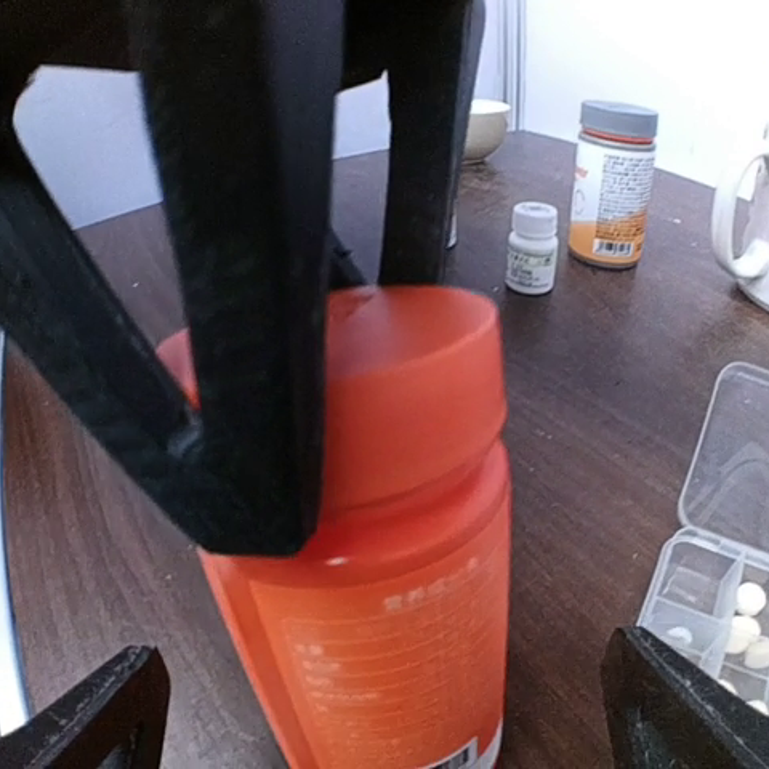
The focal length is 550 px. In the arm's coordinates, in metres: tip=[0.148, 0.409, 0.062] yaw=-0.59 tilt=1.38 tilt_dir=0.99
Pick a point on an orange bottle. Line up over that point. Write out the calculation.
Orange bottle: pixel (370, 636)
Where the gripper would land: (384, 671)
Error right in the picture ≈ 0.000 m
Error up in the picture ≈ -0.009 m (measured in the arm's xy plane; from this camera angle, the point appears above the landing spot)
Picture right, in the arm's axes = (cos(yaw), sin(yaw)) = (cos(-0.59), sin(-0.59)) = (0.831, -0.556)
Picture up, in the arm's axes = (-sin(yaw), cos(yaw)) = (0.556, 0.831)
Move = error right × picture right + error up × picture up = 0.000 × (0.831, -0.556) + (-0.009) × (0.556, 0.831) = (-0.005, -0.007) m
Target = tip + move = (0.148, 0.409) + (-0.005, -0.007) = (0.143, 0.402) m
Distance to move = √((-0.005)² + (-0.007)²) = 0.009 m
Lined up already (within 0.02 m)? 0.009 < 0.02, so yes
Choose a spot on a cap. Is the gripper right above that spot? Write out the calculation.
Cap: pixel (630, 120)
Where the gripper would land: (384, 671)
Error right in the picture ≈ 0.157 m
Error up in the picture ≈ 0.272 m
Picture right, in the arm's axes = (cos(yaw), sin(yaw)) = (cos(-0.59), sin(-0.59)) = (0.831, -0.556)
Picture up, in the arm's axes = (-sin(yaw), cos(yaw)) = (0.556, 0.831)
Move = error right × picture right + error up × picture up = 0.157 × (0.831, -0.556) + 0.272 × (0.556, 0.831) = (0.282, 0.139) m
Target = tip + move = (0.148, 0.409) + (0.282, 0.139) = (0.430, 0.548) m
Distance to move = √(0.282² + 0.139²) = 0.314 m
Lined up (within 0.02 m)? 0.314 ≥ 0.02, so no
